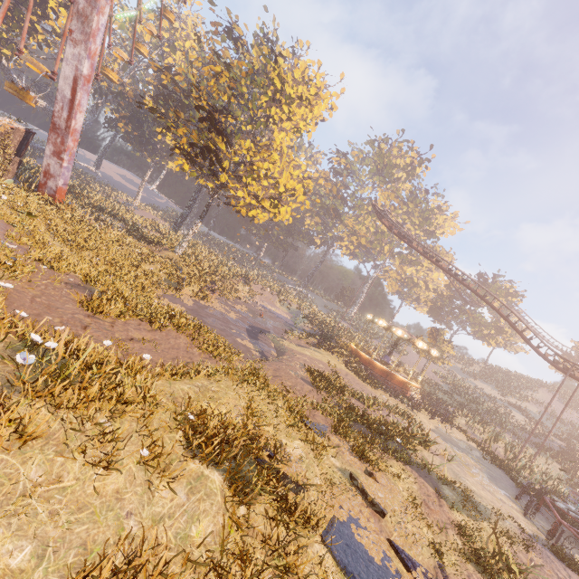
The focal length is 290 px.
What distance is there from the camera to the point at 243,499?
17.1 feet

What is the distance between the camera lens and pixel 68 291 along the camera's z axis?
28.3 feet

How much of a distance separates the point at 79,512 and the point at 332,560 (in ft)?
14.4

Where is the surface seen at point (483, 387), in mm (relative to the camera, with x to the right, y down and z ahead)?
(34626, 17515, 51656)

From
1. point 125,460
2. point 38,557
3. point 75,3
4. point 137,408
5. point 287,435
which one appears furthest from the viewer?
point 75,3

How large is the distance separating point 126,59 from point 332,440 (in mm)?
35773

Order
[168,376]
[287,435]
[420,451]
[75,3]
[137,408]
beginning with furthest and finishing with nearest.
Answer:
[75,3]
[420,451]
[287,435]
[168,376]
[137,408]

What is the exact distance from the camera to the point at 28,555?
321cm

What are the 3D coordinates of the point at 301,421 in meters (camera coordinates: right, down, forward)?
(0.39, 4.25, 9.34)

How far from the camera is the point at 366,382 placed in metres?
21.7

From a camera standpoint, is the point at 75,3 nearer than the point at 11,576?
No

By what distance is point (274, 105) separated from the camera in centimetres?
2209

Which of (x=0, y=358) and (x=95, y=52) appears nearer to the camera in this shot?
(x=0, y=358)

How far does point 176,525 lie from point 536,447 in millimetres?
41782

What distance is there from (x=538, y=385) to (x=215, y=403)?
77.8m

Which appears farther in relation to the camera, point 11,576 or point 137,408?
point 137,408

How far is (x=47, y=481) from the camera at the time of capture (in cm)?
384

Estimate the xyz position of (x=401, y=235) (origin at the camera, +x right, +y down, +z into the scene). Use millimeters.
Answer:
(14738, -7100, 38188)

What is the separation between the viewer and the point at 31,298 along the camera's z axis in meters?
7.63

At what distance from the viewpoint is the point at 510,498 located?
14680 mm

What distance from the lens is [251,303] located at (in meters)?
32.6

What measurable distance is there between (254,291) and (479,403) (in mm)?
32238

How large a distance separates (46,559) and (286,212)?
24.0m
